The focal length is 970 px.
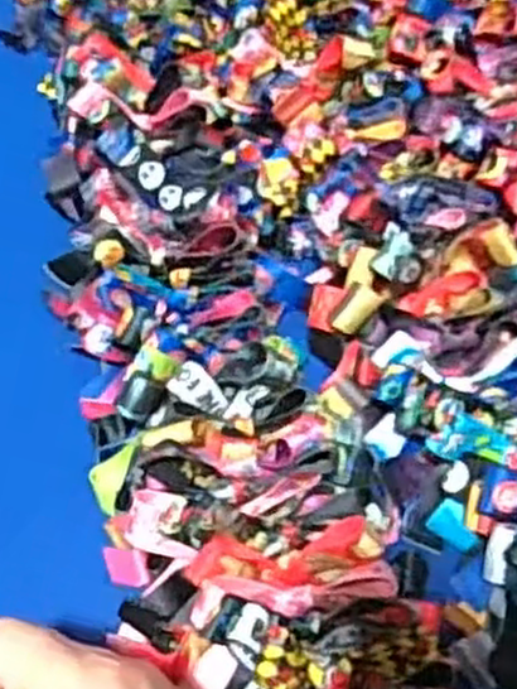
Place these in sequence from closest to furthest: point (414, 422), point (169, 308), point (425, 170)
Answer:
1. point (414, 422)
2. point (169, 308)
3. point (425, 170)

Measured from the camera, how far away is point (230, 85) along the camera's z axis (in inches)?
24.24

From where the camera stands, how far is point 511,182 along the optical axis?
0.560m

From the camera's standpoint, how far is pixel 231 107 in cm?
61.0

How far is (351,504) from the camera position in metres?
0.427

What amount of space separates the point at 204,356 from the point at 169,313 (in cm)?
3.5

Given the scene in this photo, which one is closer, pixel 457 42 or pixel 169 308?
pixel 169 308

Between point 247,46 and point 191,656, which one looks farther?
point 247,46

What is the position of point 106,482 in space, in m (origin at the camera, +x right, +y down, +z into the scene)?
(-0.072, 0.066, 0.458)

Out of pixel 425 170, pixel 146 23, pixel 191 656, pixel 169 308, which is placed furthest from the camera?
pixel 146 23

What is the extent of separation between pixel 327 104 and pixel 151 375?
0.232 metres

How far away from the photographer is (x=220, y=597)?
0.395 meters

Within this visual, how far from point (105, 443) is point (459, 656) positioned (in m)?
0.189

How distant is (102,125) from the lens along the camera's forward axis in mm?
556

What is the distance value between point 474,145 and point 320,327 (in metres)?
0.146

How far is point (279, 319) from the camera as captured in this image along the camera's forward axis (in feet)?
1.771

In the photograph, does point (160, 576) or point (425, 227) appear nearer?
point (160, 576)

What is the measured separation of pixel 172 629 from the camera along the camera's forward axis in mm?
418

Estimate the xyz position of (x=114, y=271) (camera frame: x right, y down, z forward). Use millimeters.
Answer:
(-76, -38, 505)

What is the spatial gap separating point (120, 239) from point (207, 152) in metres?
0.092

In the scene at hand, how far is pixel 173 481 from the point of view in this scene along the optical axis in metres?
0.430

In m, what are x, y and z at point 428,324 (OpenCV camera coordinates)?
(0.086, -0.010, 0.509)
